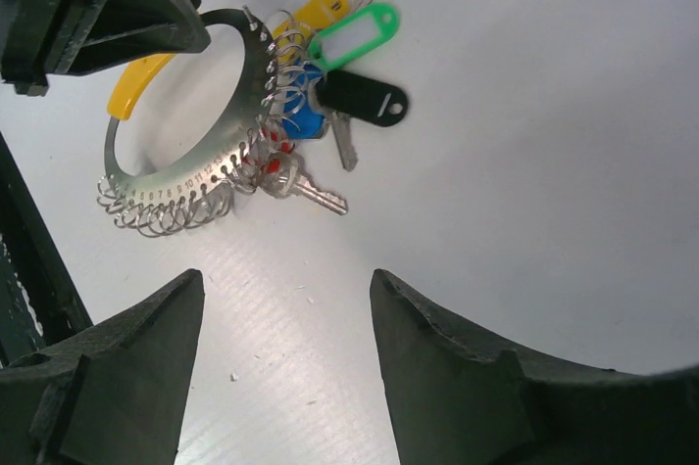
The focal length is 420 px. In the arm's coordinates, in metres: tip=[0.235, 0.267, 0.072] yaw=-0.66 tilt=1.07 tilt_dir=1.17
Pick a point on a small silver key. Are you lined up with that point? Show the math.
Small silver key: pixel (285, 183)
Where the gripper would land if lowered straight down: (344, 279)
Error right in the picture ≈ -0.031 m
Error up in the picture ≈ 0.052 m
Picture right, in the arm's axes = (cos(yaw), sin(yaw)) = (cos(-0.66), sin(-0.66)) = (0.790, -0.613)
Picture up, in the arm's axes = (-sin(yaw), cos(yaw)) = (0.613, 0.790)
Move = error right × picture right + error up × picture up = -0.031 × (0.790, -0.613) + 0.052 × (0.613, 0.790) = (0.007, 0.060) m
New position = tip + move = (0.235, 0.267) + (0.007, 0.060) = (0.242, 0.327) m
Length of the move = √(0.007² + 0.060²) = 0.060 m
Lined up (within 0.02 m)? 0.060 ≥ 0.02, so no
